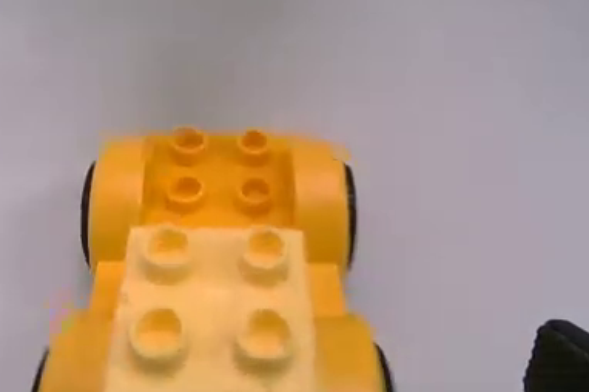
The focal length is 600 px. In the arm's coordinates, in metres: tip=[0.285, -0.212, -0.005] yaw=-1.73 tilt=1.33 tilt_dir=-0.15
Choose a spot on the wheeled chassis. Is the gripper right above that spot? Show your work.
Wheeled chassis: pixel (326, 206)
Spot straight below the gripper: (238, 360)
Gap right in the image ~ 0.018 m
Gap up in the image ~ 0.039 m
Image right, in the arm's axes = (cos(yaw), sin(yaw)) = (cos(-1.73), sin(-1.73)) = (-0.159, -0.987)
Image up, in the arm's axes = (-sin(yaw), cos(yaw)) = (0.987, -0.159)
Move = gap right * image right + gap up * image up = 0.018 * (-0.159, -0.987) + 0.039 * (0.987, -0.159) = (0.036, -0.024) m
Target = tip + move = (0.285, -0.212) + (0.036, -0.024) = (0.321, -0.236) m
Length of the move = sqrt(0.036**2 + (-0.024)**2) = 0.043 m
Lined up (within 0.02 m)? 0.043 >= 0.02, so no
